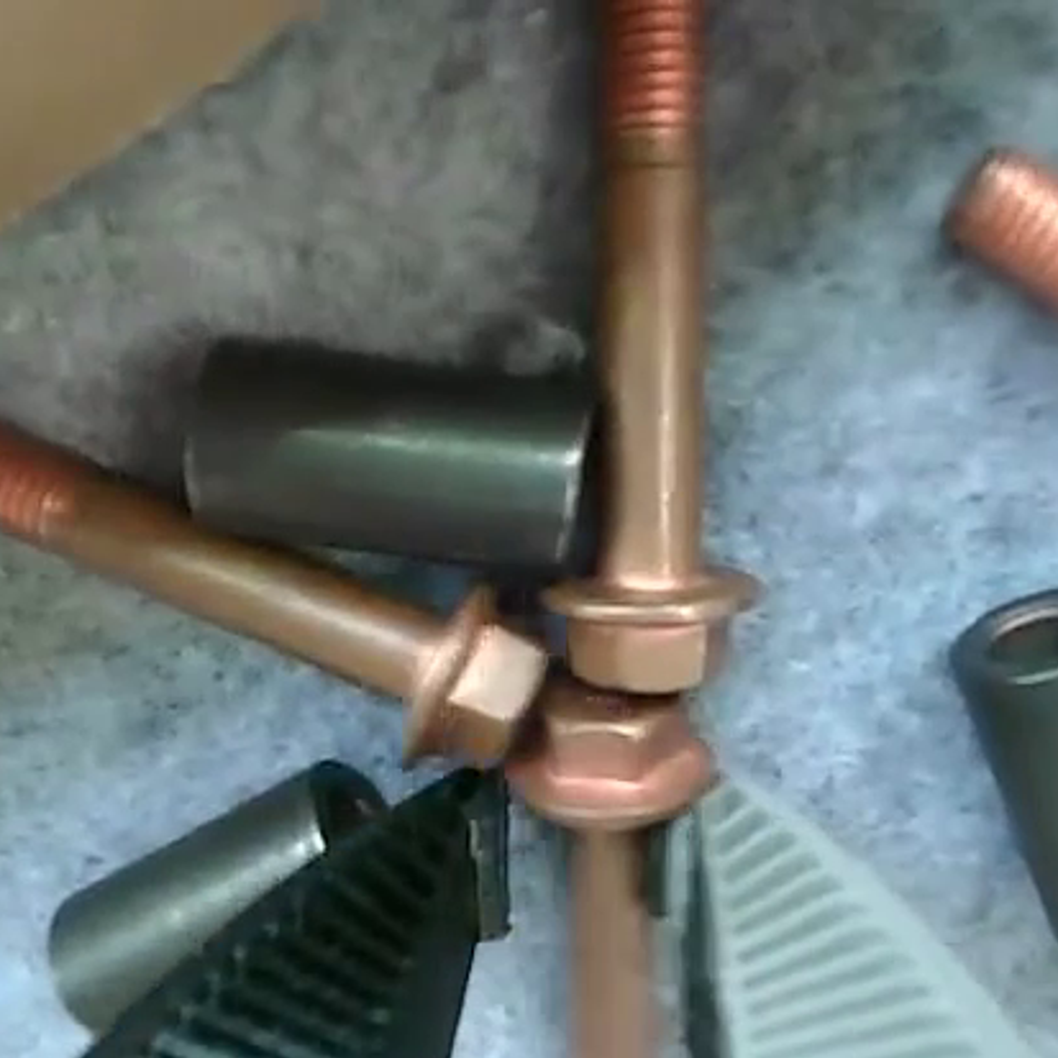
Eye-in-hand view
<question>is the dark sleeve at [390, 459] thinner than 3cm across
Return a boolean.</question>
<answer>True</answer>
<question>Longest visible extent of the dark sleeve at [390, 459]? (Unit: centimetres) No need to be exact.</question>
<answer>Looks like 3cm.</answer>
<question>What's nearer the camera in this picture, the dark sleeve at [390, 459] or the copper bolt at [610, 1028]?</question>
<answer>The dark sleeve is closest.</answer>
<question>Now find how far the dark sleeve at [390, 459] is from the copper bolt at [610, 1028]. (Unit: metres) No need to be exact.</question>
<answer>Best guess: 0.06m.</answer>
